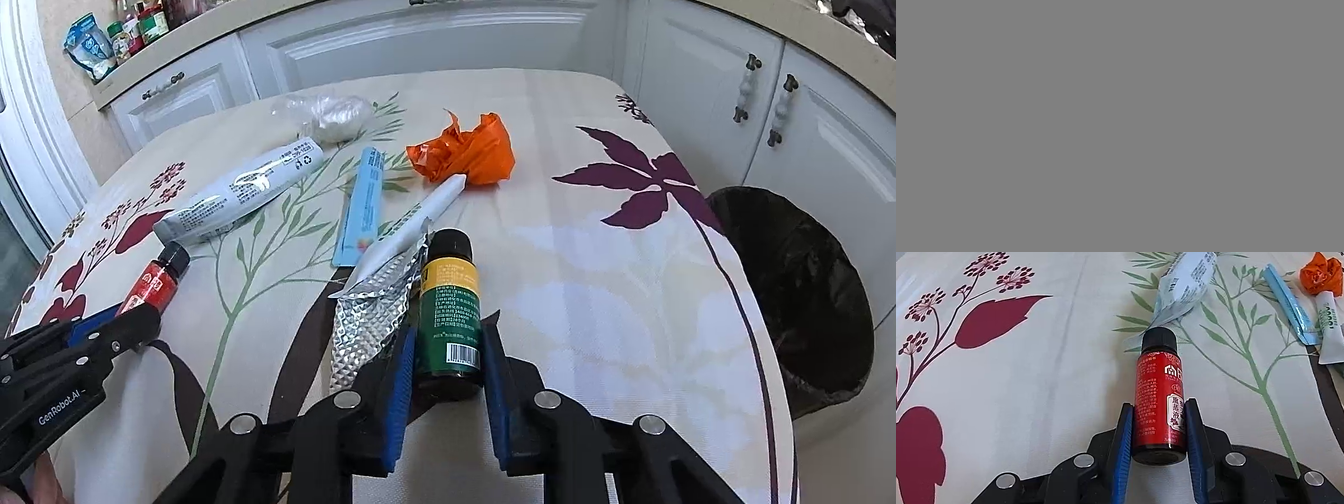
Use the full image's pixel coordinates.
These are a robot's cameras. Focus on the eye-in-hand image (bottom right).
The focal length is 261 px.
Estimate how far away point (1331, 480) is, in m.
0.108
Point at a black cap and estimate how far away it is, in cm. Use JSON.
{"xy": [1159, 339], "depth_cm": 13.4}
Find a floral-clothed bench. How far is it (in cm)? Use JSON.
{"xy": [1027, 358], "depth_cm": 15.2}
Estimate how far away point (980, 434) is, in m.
0.114
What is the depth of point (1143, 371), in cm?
12.4
